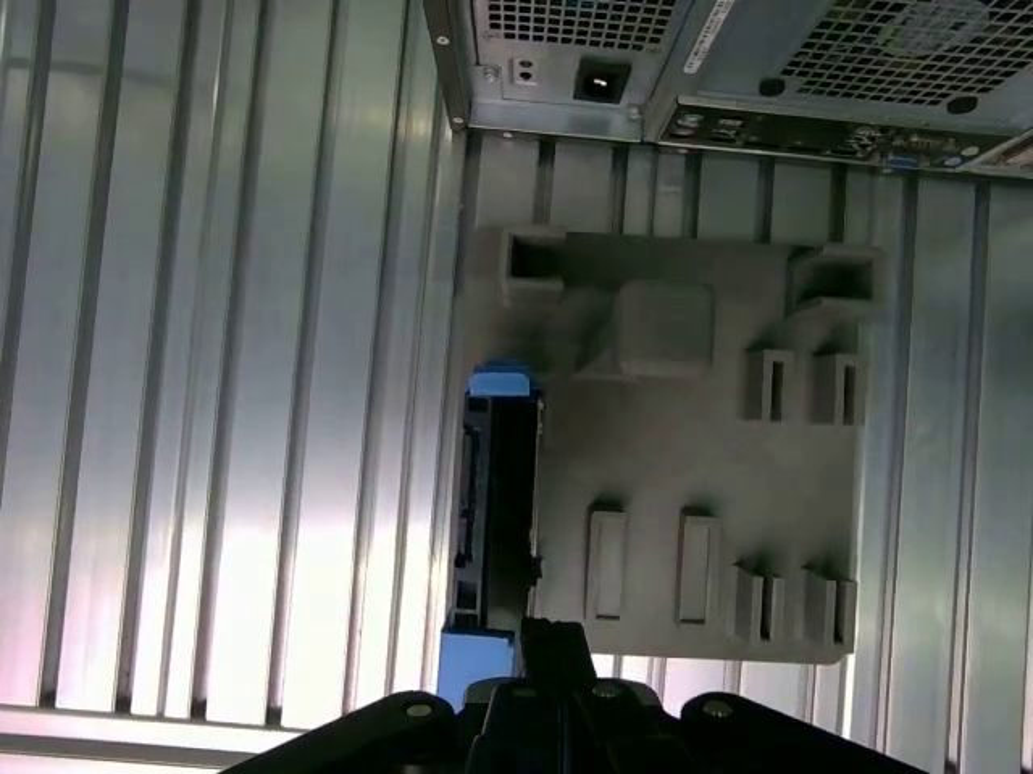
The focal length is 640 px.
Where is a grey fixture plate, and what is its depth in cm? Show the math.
Location: (698, 476)
Endpoints: (646, 655), (672, 238)
Apparent span = √((672 − 646)² + (655 − 238)²) = 418 px
Actual span ≈ 21.7 cm
Distance from the camera = focal length × actual span ÷ apparent span = 640 × 21.7 ÷ 418 = 33.2 cm
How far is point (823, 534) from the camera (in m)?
0.330
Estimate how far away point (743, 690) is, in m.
0.336
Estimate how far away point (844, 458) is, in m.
0.332
